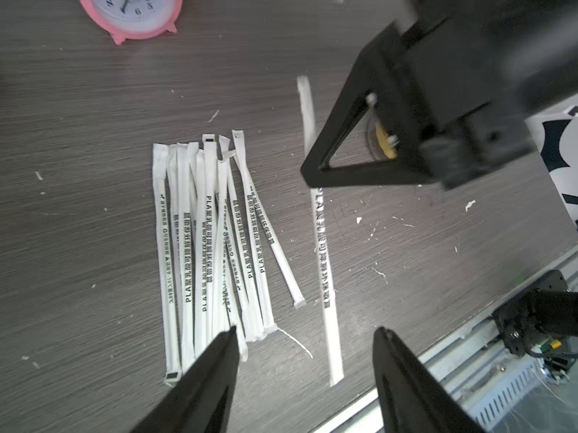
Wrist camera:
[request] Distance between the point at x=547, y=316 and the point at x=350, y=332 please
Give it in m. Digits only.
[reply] 0.339
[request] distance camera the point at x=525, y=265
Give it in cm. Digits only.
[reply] 42.6
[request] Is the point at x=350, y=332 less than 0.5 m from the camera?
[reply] yep
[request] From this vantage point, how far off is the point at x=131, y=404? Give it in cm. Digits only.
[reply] 24.0
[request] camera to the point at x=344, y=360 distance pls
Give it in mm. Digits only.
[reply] 303
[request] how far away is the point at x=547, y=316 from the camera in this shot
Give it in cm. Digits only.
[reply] 37.0
